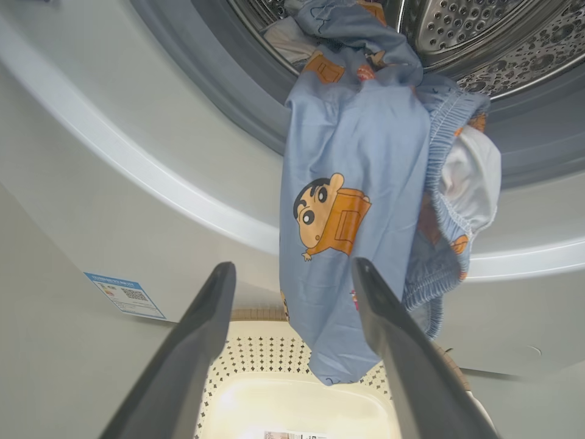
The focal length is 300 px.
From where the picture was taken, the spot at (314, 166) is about 16.7 centimeters away.
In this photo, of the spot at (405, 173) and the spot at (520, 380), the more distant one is the spot at (520, 380).
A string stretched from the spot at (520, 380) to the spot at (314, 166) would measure 53.6 centimeters.
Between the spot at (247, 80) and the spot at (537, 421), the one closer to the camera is the spot at (247, 80).
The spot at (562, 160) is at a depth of 18.6 centimeters.
